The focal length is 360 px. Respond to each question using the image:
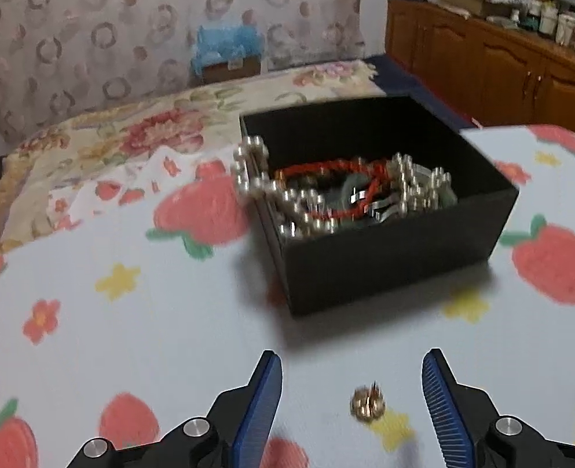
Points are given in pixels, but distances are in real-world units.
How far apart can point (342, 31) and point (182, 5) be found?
3.012 ft

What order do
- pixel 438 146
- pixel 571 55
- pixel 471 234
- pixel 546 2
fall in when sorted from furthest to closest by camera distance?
pixel 546 2, pixel 571 55, pixel 438 146, pixel 471 234

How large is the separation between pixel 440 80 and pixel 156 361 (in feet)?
6.288

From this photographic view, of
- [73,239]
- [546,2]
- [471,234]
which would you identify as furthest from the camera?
[546,2]

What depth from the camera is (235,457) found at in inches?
2.75

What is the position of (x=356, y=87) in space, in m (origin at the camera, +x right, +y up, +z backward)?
(0.215, 0.501, -1.128)

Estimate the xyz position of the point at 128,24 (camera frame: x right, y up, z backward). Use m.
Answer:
(-0.873, 1.087, -1.496)

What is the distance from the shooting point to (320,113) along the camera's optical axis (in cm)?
23.8

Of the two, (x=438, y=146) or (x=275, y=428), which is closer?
(x=275, y=428)

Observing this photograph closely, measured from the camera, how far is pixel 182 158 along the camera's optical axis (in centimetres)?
81.8

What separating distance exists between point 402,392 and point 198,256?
5.62 inches

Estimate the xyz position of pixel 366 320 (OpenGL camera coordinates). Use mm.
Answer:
(40, -44, -176)

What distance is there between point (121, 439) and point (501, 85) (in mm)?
1671

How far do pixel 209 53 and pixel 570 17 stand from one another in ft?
5.776

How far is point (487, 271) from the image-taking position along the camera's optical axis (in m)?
0.191

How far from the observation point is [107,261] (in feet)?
0.737

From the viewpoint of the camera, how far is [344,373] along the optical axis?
15.6cm

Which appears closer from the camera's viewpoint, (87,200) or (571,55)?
(87,200)

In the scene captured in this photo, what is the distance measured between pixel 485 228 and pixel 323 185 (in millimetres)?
115

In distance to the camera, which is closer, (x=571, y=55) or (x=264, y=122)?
(x=264, y=122)

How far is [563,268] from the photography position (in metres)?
0.185

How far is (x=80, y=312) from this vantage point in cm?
19.6

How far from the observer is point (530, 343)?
0.152 meters
